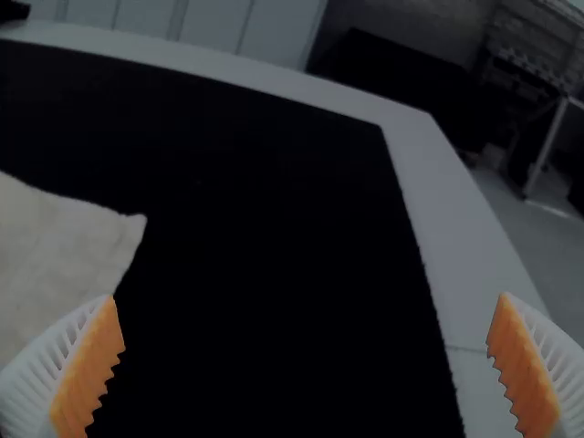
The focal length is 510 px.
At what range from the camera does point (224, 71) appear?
948 millimetres

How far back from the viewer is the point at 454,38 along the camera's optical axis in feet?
11.731

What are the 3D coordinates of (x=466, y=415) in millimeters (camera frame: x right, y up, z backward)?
(139, -155, -371)

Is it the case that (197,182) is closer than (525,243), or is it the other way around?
(197,182)

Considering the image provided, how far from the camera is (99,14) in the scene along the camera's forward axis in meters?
3.082

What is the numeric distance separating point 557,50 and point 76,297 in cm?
409.0

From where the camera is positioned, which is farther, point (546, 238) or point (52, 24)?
point (546, 238)

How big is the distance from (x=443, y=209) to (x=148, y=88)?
0.480m

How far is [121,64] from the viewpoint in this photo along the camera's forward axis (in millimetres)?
787

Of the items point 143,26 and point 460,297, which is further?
point 143,26

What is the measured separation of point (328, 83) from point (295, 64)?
7.842ft

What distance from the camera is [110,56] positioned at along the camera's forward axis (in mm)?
845

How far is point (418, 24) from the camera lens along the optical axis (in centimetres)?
353.0

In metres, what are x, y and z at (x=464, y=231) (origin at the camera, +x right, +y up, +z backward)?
(0.230, -0.004, -0.669)

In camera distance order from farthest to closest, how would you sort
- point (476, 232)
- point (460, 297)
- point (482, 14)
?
point (482, 14) → point (476, 232) → point (460, 297)

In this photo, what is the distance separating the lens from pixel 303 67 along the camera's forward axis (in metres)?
3.371

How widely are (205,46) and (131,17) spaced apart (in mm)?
605

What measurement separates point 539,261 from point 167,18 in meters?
2.924

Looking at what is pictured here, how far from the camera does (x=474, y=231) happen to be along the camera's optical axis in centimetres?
68.2

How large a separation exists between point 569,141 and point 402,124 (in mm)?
3836

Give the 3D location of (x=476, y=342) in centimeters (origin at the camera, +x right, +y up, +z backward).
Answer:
(17.7, -11.3, -46.2)

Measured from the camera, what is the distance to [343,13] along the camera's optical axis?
11.532ft

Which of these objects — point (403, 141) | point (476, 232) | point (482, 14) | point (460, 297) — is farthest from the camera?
point (482, 14)
